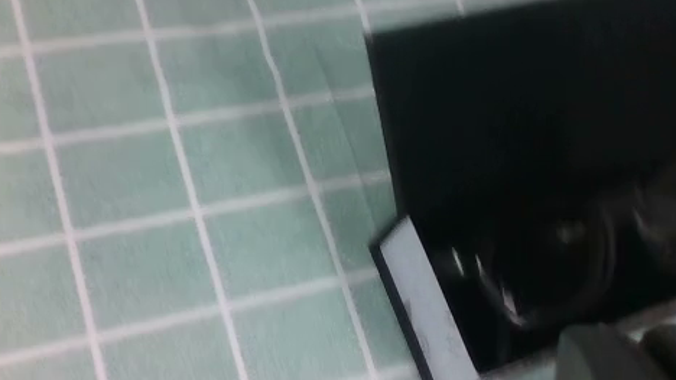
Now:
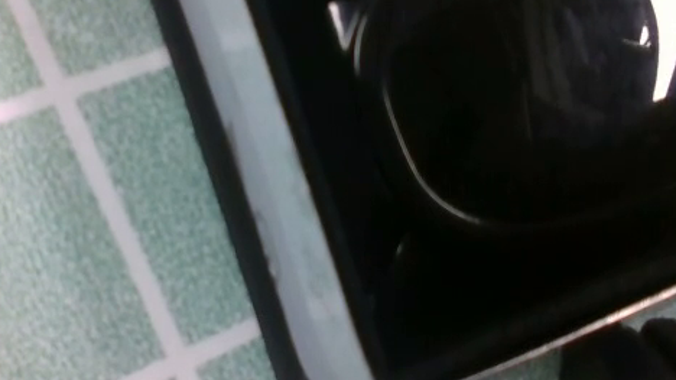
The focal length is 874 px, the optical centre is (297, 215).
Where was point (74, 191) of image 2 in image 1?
[344, 313]
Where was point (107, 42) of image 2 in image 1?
[359, 265]
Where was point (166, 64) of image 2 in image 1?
[378, 275]
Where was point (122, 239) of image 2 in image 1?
[358, 332]
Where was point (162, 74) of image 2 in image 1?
[376, 278]
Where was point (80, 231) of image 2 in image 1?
[345, 327]
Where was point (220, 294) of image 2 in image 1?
[389, 357]
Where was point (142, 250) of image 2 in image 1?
[364, 337]
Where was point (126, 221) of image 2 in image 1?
[360, 327]
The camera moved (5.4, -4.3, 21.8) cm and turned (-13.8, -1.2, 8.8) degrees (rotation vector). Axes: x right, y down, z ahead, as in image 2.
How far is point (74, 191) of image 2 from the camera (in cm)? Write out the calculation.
Match in image 1: (344, 313)
Lens distortion: small
Without the rotation = (344, 313) rotated by (13.8, 1.2, -8.8) degrees = (361, 92)
Parallax in x = 361 − 74 = 287 px
Pixels from centre = 361 − 297 = 64 px
Depth = (focal length × move right − pixels from centre × move ahead) ÷ parallax = (874 × 5.4 − 64 × 21.8) ÷ 287 = (4719.6 − 1395.2) ÷ 287 = 3324.4 ÷ 287 = 11.6 cm
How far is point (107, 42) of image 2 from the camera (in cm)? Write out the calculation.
Match in image 1: (359, 265)
Lens distortion: small
Without the rotation = (359, 265) rotated by (13.8, 1.2, -8.8) degrees = (369, 42)
Parallax in x = 369 − 107 = 262 px
Pixels from centre = 369 − 297 = 72 px
Depth = (focal length × move right − pixels from centre × move ahead) ÷ parallax = (874 × 5.4 − 72 × 21.8) ÷ 262 = (4719.6 − 1569.6) ÷ 262 = 3150 ÷ 262 = 12.0 cm
